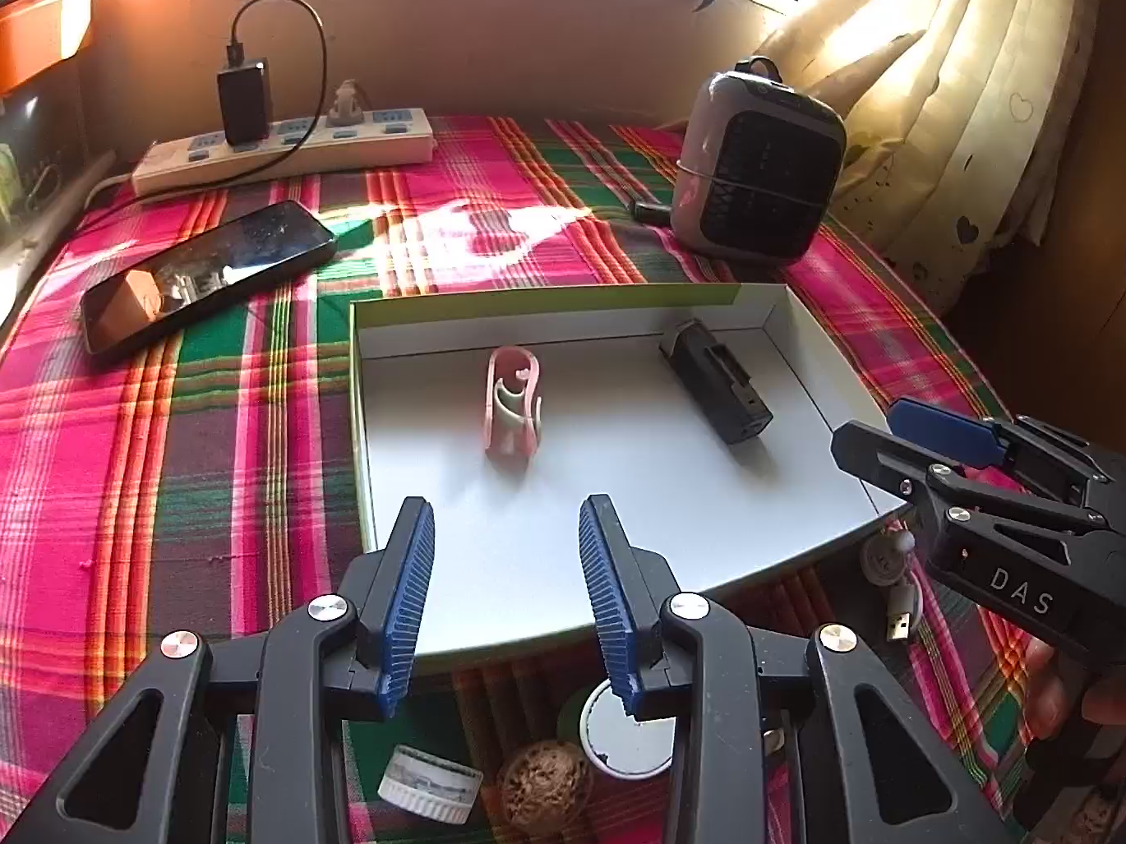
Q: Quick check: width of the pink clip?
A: About 0.022 m.
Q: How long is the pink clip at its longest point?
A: About 0.047 m.
